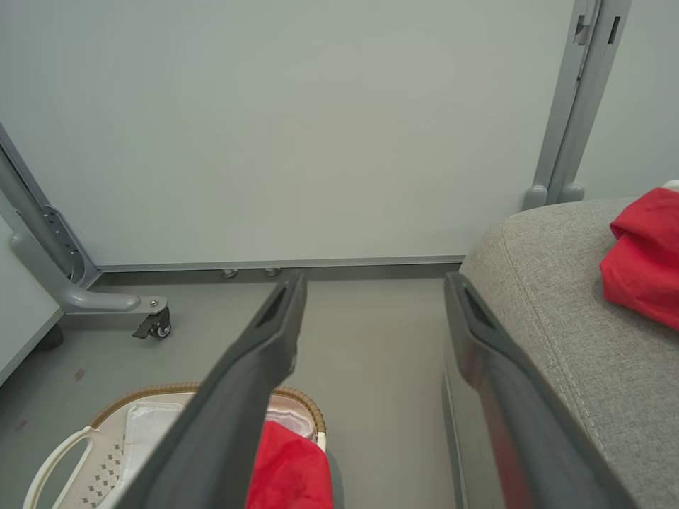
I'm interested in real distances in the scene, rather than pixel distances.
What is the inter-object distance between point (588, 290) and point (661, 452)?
0.387ft

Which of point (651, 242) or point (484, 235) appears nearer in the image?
point (651, 242)

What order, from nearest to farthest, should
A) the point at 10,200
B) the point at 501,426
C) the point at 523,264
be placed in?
the point at 501,426, the point at 523,264, the point at 10,200

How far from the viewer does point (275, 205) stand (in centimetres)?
68.0

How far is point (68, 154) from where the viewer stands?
2.127 feet

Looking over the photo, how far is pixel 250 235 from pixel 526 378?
69.9 cm

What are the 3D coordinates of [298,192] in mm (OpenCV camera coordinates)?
(-75, -117, 660)

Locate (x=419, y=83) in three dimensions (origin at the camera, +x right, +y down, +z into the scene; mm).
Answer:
(124, -266, 524)

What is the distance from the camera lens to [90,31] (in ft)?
1.699

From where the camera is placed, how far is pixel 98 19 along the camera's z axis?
508 millimetres

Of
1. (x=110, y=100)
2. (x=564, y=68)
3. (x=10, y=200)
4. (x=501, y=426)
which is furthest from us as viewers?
(x=10, y=200)

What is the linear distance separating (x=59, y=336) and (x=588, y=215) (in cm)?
95.5

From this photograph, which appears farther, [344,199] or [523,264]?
[344,199]

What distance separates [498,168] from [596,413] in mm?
490

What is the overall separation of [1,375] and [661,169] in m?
1.195

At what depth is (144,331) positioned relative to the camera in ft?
2.234

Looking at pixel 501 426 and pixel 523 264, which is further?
pixel 523 264

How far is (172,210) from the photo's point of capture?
2.317 ft

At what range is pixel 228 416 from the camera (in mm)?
67

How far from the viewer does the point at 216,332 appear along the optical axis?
724 millimetres

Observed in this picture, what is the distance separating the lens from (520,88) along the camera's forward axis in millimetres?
516

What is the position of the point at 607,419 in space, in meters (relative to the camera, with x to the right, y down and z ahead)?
(0.158, 0.097, 0.189)

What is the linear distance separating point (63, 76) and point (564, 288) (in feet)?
2.490
